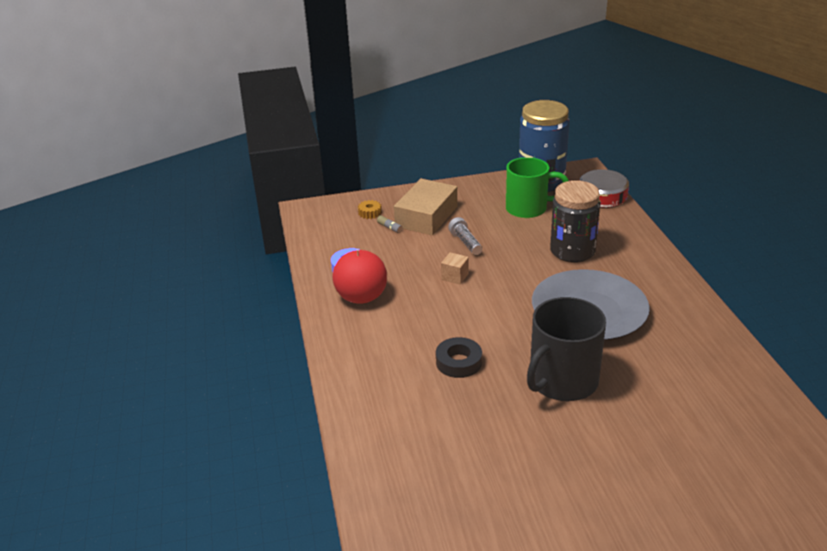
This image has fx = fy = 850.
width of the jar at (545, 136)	0.08 meters
